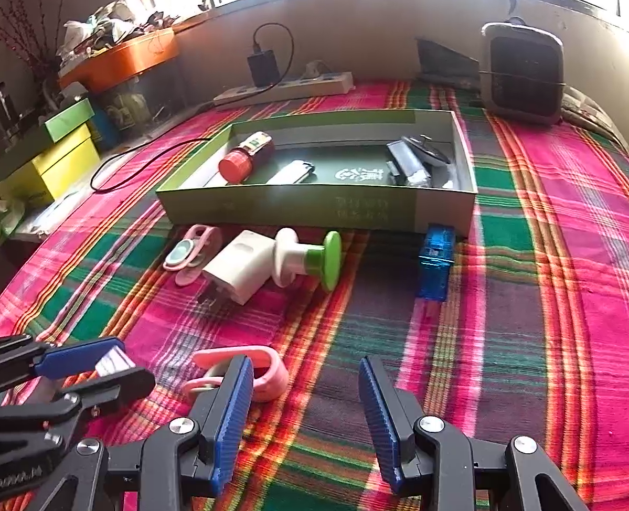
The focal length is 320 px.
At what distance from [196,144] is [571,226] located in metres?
0.452

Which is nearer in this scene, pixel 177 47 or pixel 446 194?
pixel 446 194

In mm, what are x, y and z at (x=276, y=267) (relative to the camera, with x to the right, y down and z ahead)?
(-20, 6, 170)

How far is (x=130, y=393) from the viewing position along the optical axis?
0.441 ft

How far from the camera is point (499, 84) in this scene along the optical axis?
1.042ft

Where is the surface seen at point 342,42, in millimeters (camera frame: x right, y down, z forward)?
(55, -405, 514)

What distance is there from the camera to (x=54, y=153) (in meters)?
0.419

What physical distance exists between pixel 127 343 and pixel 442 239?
19.7cm

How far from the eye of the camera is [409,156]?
0.225 meters

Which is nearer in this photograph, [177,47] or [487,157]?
[487,157]

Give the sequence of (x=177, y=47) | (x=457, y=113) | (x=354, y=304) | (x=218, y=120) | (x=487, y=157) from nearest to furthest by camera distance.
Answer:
1. (x=354, y=304)
2. (x=487, y=157)
3. (x=457, y=113)
4. (x=218, y=120)
5. (x=177, y=47)

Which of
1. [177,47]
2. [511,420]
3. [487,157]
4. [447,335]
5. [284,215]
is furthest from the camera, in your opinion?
[177,47]

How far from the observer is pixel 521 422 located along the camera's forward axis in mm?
106

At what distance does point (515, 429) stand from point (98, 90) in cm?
79.6

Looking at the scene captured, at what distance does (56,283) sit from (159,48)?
0.549 meters

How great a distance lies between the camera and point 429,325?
0.506ft

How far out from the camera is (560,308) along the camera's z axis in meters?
0.142

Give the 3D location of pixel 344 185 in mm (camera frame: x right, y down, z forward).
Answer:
(18, -43, 195)

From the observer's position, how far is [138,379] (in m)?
0.138

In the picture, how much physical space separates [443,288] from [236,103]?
538 millimetres

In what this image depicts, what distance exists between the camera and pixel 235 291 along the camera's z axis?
176mm

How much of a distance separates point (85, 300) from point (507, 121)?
0.502 meters
